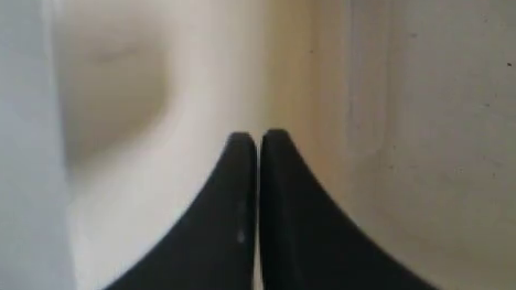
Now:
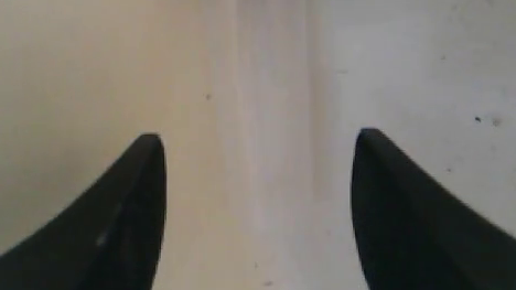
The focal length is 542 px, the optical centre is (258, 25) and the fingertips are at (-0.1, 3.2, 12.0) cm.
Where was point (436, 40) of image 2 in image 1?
[481, 6]
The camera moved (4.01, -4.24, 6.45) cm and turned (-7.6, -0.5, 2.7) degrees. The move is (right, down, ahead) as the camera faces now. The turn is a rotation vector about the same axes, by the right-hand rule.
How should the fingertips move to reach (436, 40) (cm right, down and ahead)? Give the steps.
Same point in image 1: (481, 6)
Lens distortion: small
With the camera's turn undone = (481, 6) rotated by (7.6, 0.5, -2.7) degrees = (487, -78)
Shift in y = -78 - 40 = -118 px
Pixels from centre = -78 - 25 = -103 px
Depth = (focal length * move down - pixels from centre * move ahead) / shift = (542 * (-4.24) - (-103) * 6.45) / (-118) = (-2298.08 - (-664.35)) / (-118) = -1633.73 / (-118) = 13.8 cm
Right of the camera = (x - centre x) * depth / focal length = (436 - 258) * 13.8 / 542 = 4.5 cm
Down from the camera = (y - centre y) * depth / focal length = (40 - 25) * 13.8 / 542 = 0.4 cm
Offset = (right, down, depth) - fingertips = (4.5, 0.4, 13.8) - (-0.1, 3.2, 12.0) = (4.6, -2.8, 1.8) cm
Between the fingers? no
